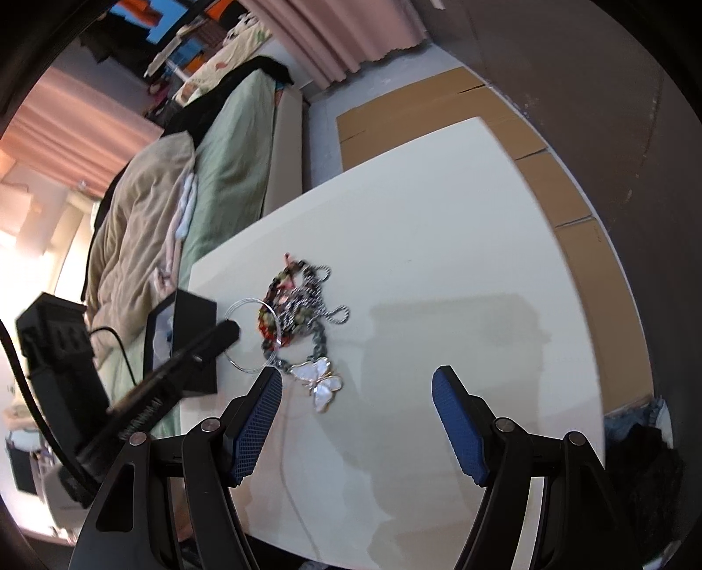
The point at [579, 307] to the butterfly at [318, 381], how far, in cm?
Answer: 19.0cm
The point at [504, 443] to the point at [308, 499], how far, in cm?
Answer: 18.1cm
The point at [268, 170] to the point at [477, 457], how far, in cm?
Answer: 80.4cm
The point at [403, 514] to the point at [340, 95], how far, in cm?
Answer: 161.7cm
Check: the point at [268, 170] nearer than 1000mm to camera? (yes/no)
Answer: yes
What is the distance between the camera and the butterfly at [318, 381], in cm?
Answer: 20.2cm
